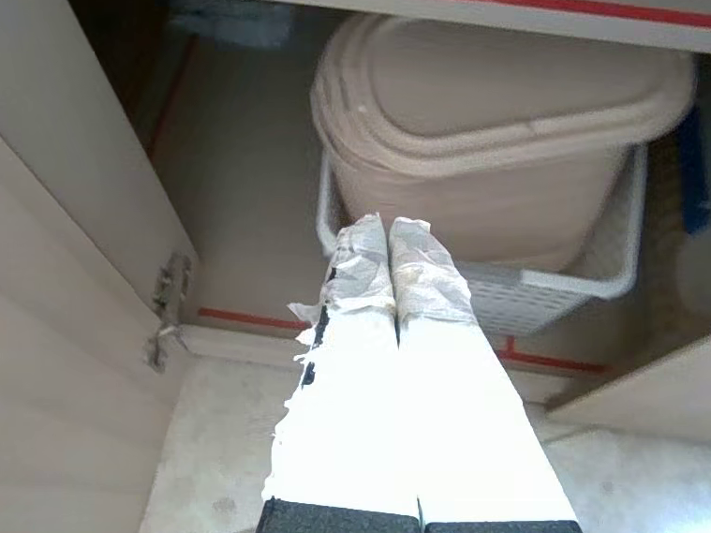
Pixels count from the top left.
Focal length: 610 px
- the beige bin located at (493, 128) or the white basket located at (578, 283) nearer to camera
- the beige bin
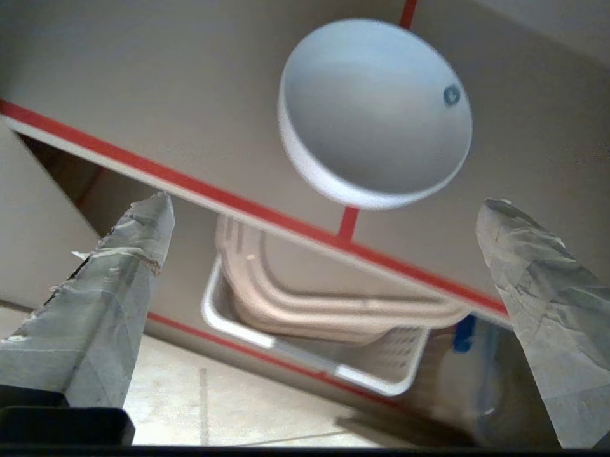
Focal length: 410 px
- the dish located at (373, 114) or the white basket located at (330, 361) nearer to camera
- the dish
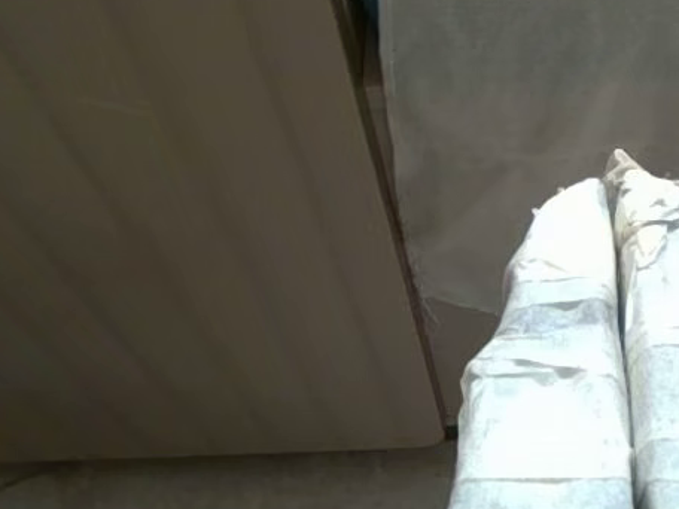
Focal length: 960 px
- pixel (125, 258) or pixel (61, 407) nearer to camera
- pixel (125, 258)
